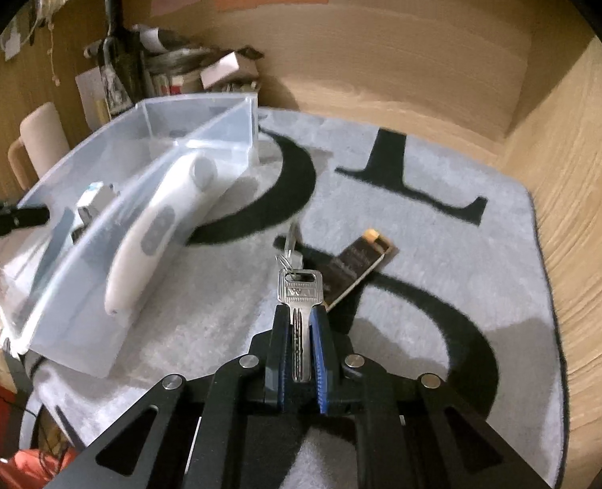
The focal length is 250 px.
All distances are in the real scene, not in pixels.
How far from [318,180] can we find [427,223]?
0.11m

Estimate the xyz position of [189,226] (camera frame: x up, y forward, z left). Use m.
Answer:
(0.015, 0.180, 0.087)

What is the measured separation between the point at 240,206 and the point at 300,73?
0.962 ft

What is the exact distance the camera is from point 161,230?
0.16 metres

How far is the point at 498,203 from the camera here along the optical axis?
214mm

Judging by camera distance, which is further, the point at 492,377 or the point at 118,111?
the point at 118,111

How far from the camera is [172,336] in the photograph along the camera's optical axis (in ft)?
0.42

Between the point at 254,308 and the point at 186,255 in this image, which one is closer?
the point at 254,308

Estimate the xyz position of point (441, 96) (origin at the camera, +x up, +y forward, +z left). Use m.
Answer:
(0.230, 0.284, -0.216)

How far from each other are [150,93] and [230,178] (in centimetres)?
28.4

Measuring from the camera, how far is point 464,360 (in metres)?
0.12

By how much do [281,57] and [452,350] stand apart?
0.45 meters

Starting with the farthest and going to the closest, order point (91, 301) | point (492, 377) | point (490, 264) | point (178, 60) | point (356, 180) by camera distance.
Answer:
point (178, 60)
point (356, 180)
point (490, 264)
point (91, 301)
point (492, 377)

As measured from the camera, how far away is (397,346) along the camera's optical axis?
13.0 cm

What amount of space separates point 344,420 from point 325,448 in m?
0.02

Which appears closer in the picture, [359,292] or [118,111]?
[359,292]

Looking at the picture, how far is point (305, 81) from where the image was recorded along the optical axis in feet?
1.15

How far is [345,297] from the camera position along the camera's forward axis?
0.499 feet

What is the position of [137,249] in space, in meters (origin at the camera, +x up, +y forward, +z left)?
(-0.002, 0.138, 0.108)

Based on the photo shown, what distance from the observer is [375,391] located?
6.1cm

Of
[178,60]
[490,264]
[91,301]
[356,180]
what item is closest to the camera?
[91,301]

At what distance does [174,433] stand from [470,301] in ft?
0.62

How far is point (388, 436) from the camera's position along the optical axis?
4.4 centimetres
